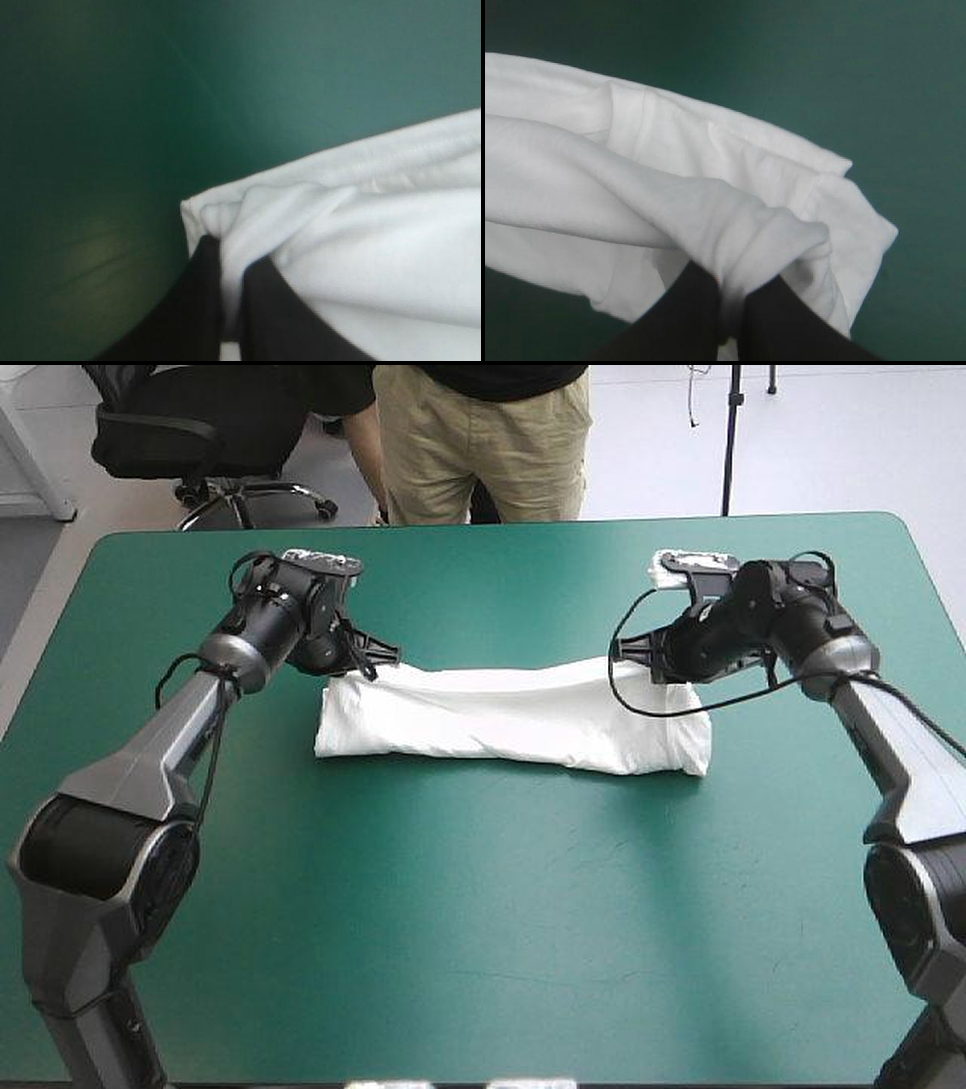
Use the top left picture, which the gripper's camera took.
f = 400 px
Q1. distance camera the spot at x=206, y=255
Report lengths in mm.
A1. Approx. 102 mm

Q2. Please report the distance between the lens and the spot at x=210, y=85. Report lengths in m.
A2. Approx. 0.198 m

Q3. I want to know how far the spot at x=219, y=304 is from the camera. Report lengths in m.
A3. Approx. 0.095 m

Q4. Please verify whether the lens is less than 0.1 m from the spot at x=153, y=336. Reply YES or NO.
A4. YES

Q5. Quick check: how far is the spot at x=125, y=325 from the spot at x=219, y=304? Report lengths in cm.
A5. Approx. 13.0 cm

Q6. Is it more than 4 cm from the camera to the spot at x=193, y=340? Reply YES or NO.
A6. YES

